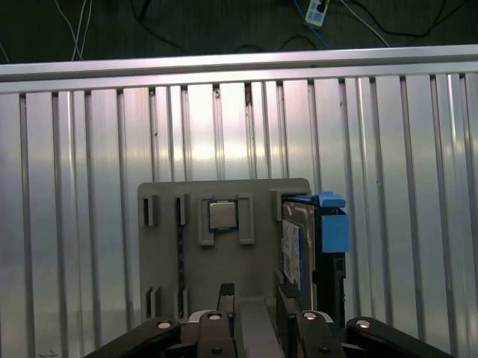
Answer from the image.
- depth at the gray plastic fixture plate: 35 centimetres
